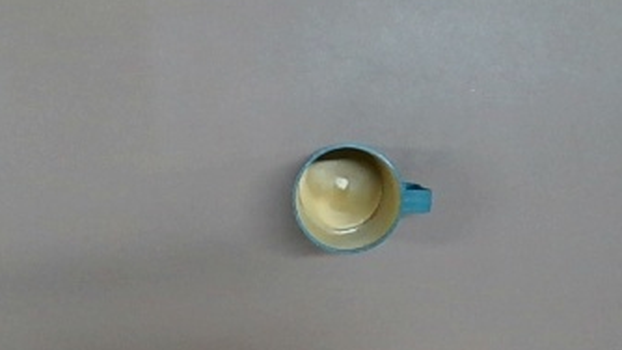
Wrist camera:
<question>How about the cup, does it exceed 50 millimetres across?</question>
<answer>Yes</answer>
<question>What's the distance from my viewpoint to the handle?</question>
<answer>Approximately 595 millimetres</answer>
